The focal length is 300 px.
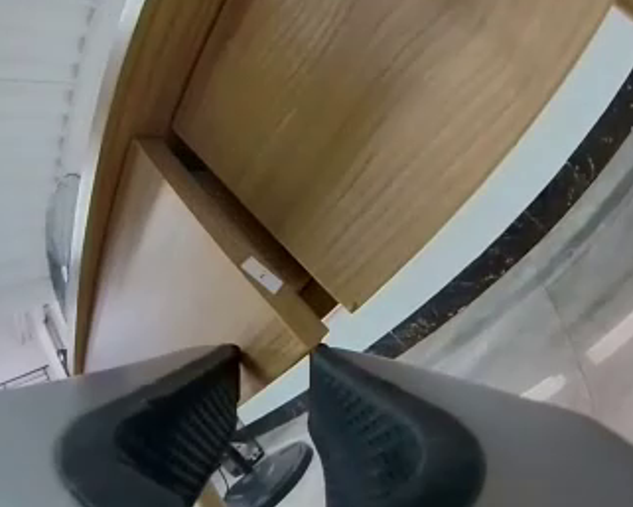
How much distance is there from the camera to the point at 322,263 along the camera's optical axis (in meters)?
0.123

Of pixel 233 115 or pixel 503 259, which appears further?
pixel 503 259

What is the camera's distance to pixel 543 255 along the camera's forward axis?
2.635 ft

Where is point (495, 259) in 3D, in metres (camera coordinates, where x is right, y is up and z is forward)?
(0.575, -0.035, 0.915)

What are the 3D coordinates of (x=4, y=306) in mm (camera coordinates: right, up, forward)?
(-4009, -934, 2738)

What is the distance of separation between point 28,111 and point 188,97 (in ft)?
10.120

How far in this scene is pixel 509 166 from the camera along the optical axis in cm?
82.9

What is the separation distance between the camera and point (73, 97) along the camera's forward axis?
6.276ft

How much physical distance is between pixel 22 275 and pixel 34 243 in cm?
61.8

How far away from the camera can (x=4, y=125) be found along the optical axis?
1.576 meters

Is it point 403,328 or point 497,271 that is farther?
point 403,328

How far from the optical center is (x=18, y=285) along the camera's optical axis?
2910 millimetres

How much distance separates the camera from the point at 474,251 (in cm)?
95.7

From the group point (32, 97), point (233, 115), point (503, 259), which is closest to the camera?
point (233, 115)

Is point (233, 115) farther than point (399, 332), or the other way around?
point (399, 332)

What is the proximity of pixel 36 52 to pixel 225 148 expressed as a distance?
2.900 meters

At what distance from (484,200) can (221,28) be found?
98.2cm

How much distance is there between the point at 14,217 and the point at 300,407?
342.3 centimetres

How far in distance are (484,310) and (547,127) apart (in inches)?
23.07

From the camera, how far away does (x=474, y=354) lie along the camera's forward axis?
842mm

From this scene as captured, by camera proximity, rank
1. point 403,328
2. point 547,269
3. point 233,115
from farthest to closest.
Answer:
point 403,328 → point 547,269 → point 233,115

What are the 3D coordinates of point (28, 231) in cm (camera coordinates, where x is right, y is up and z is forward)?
(-330.7, 9.7, 253.4)

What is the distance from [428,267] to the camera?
1056 mm
